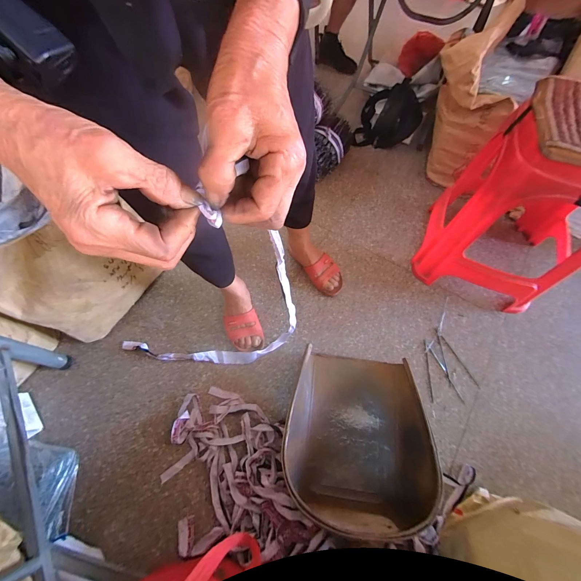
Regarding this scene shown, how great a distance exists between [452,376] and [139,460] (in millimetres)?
867

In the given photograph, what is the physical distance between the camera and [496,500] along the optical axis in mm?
641

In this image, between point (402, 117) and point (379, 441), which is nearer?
point (379, 441)

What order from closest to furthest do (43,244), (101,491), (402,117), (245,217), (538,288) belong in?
(245,217) → (43,244) → (101,491) → (538,288) → (402,117)

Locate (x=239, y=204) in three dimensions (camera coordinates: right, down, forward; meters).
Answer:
(-0.037, -0.063, 0.199)

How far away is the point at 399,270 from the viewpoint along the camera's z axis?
905 millimetres

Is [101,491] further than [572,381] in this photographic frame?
No

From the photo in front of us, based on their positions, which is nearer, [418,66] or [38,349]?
[38,349]

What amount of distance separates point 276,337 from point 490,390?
2.027 ft

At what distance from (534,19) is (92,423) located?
1.71 metres

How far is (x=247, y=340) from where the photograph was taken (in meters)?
0.79

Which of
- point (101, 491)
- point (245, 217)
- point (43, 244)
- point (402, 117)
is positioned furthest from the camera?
point (402, 117)

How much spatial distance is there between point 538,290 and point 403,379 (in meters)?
0.45

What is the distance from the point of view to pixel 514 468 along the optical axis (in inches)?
27.06

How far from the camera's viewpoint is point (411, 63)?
113.8 centimetres

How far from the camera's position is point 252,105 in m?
0.17

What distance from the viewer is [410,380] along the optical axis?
2.348 ft

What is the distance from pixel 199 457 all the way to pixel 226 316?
361 mm

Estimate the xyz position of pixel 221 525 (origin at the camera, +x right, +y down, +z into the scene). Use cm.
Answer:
(-16.0, 54.4, 63.0)

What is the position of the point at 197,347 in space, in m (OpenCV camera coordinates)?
(-0.276, 0.168, 0.807)

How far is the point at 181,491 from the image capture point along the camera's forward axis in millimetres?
665

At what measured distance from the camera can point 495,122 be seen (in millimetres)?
800

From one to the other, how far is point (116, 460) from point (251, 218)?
804mm
